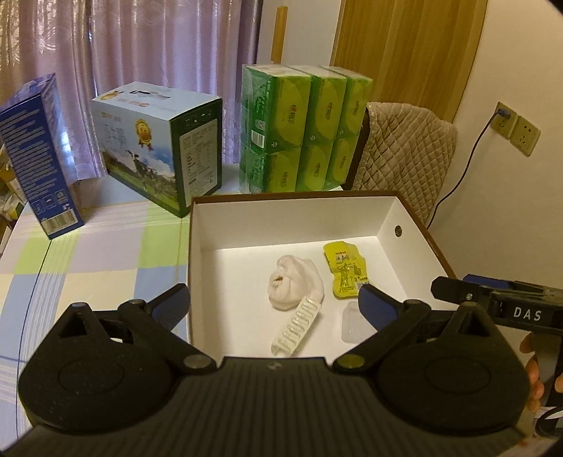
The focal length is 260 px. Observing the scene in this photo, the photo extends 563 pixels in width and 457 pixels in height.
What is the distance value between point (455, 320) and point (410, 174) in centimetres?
76.4

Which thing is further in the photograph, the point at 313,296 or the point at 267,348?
the point at 313,296

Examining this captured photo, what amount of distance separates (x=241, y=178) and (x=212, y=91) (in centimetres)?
94.8

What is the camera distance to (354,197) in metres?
0.409

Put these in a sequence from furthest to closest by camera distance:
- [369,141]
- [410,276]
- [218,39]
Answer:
[218,39] → [369,141] → [410,276]

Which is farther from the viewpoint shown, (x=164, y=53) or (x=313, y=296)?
(x=164, y=53)

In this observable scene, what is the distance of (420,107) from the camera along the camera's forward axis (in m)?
0.603

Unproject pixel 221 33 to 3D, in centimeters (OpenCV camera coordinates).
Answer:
(-25.5, -90.3, 99.4)

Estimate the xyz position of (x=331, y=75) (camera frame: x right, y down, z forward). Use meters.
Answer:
(0.099, -0.257, 0.398)

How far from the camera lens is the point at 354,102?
45.8 centimetres

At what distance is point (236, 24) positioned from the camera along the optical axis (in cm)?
96.3

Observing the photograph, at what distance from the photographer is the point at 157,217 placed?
47.3cm

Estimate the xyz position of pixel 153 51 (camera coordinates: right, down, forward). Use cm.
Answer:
(-60.5, -85.8, 100.4)

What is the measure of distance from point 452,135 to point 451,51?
0.913 ft

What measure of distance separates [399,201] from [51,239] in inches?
26.36

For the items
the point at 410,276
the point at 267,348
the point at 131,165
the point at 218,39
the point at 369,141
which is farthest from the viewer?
the point at 218,39

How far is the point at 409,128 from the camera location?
2.024 feet

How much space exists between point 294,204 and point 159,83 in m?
1.195

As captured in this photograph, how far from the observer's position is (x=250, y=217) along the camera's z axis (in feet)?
1.298

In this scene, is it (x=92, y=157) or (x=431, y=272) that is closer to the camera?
(x=431, y=272)

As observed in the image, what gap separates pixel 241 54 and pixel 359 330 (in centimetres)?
126.7

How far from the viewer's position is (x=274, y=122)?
0.393 m

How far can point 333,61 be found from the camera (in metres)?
0.496
